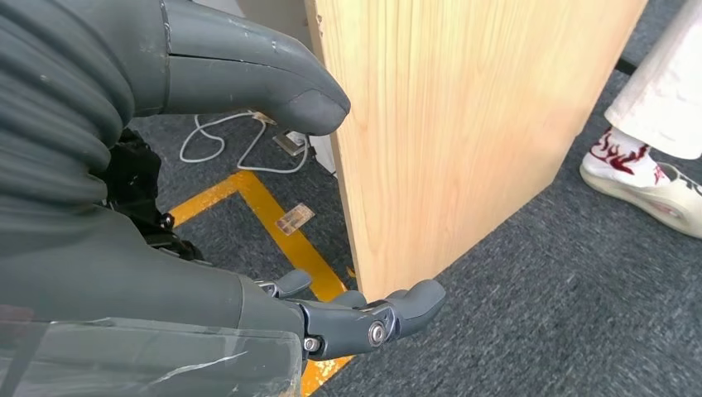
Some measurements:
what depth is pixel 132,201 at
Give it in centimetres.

Looks like 46.1 centimetres.

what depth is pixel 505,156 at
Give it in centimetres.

Looks like 58.6 centimetres.

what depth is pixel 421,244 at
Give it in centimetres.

Looks like 59.0 centimetres.

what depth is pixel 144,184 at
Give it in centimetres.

Looks like 46.0 centimetres.

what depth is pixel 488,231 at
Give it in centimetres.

Looks like 78.9 centimetres.

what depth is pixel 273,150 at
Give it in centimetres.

Looks like 101.5 centimetres.

